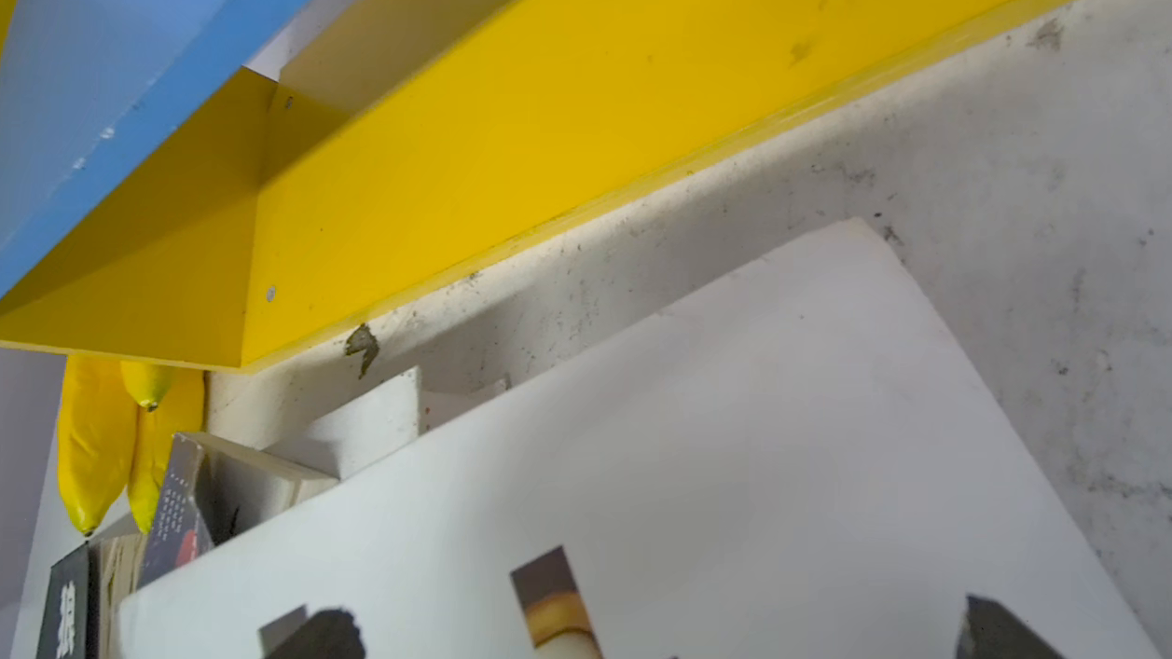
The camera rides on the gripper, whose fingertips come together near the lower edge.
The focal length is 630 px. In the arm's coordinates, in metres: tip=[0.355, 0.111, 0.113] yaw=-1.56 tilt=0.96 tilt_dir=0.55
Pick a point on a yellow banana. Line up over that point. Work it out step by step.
Yellow banana: at (96, 418)
Where the gripper would land: (865, 582)
Error right in the image ≈ -0.425 m
Error up in the image ≈ 0.061 m
Image right, in the arm's axes = (cos(yaw), sin(yaw)) = (cos(-1.56), sin(-1.56)) = (0.011, -1.000)
Image up, in the arm's axes = (-sin(yaw), cos(yaw)) = (1.000, 0.011)
Move = error right * image right + error up * image up = -0.425 * (0.011, -1.000) + 0.061 * (1.000, 0.011) = (0.056, 0.426) m
Goal = tip + move = (0.355, 0.111) + (0.056, 0.426) = (0.411, 0.537) m
Distance to move = sqrt(0.056^2 + 0.426^2) = 0.430 m
Lined up before moving (within 0.02 m)? 0.430 >= 0.02, so no
